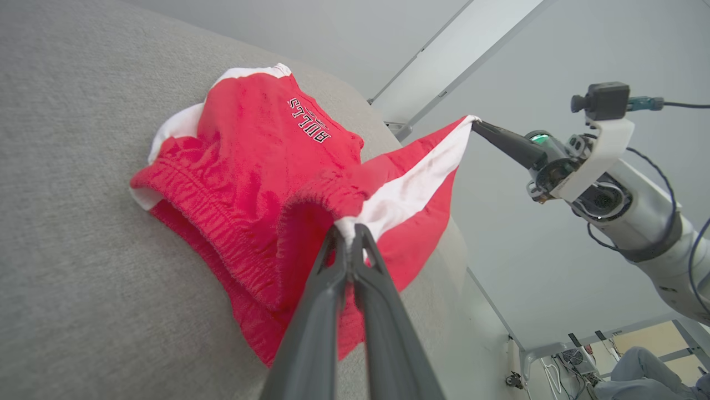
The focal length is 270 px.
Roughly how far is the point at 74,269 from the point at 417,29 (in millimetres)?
1199

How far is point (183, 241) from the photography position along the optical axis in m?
0.169

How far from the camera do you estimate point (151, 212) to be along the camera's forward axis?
164 millimetres

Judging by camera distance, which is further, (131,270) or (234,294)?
(234,294)

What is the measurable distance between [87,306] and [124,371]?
34 millimetres

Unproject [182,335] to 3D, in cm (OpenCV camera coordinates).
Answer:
(-9.2, 6.6, 14.1)

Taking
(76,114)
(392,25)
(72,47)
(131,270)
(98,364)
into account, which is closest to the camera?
(98,364)

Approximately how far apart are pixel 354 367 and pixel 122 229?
7.15 inches

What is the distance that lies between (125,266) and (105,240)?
0.018m

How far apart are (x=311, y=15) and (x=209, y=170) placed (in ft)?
2.408

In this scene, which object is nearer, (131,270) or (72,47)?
(131,270)

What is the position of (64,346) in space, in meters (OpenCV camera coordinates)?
(-0.122, 0.057, 0.105)

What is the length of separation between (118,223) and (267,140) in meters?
0.113

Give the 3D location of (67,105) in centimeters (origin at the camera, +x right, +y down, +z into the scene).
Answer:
(-18.8, -6.9, 16.5)

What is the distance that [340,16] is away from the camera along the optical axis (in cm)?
76.7

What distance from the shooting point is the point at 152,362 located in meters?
0.125

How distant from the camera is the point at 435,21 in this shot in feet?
3.344

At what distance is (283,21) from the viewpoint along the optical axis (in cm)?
68.1

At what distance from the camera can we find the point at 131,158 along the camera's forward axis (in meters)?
0.176

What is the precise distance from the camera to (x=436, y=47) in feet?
3.547

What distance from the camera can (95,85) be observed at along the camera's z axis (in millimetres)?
190

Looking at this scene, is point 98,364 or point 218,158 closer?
point 98,364

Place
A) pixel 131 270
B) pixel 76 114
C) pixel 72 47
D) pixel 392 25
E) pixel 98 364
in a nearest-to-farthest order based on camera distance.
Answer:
pixel 98 364 < pixel 131 270 < pixel 76 114 < pixel 72 47 < pixel 392 25
